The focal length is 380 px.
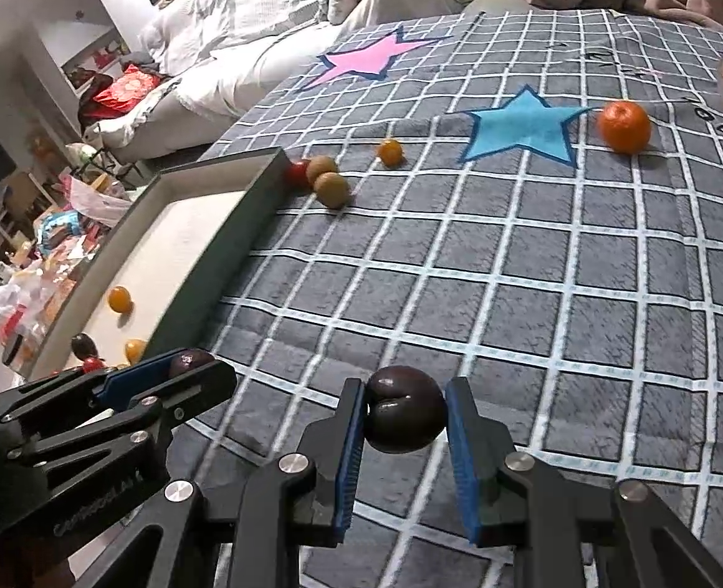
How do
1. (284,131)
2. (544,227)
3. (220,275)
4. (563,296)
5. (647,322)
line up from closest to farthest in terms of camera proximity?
(647,322) < (563,296) < (544,227) < (220,275) < (284,131)

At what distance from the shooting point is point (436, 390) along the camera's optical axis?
4.44 inches

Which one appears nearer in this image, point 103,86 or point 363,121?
point 363,121

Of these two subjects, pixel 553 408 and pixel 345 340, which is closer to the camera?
pixel 553 408

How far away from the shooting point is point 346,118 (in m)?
0.370

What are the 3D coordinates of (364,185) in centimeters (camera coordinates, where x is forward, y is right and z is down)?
(28.1, 0.2, -8.1)

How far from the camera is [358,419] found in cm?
9.8

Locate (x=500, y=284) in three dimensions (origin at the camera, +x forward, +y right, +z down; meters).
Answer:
(0.189, 0.071, -0.005)

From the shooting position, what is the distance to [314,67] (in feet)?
1.763

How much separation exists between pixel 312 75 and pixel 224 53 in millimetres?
1544

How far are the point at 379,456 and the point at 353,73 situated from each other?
46.9cm

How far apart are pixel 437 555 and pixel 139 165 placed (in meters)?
2.951

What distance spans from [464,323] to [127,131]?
2579mm

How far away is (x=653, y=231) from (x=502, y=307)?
103 millimetres

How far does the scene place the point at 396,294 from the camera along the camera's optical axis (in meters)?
0.210

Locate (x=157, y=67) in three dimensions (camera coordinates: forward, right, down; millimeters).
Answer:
(2194, -1567, -1654)

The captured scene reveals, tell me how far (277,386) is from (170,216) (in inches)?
11.05

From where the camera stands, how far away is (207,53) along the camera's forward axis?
184.1cm

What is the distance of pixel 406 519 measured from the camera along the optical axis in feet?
0.457

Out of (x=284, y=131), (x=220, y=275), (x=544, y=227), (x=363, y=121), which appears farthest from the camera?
(x=284, y=131)

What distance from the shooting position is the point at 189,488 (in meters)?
0.067

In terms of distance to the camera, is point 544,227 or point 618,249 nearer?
point 618,249

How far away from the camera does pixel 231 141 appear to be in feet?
1.473
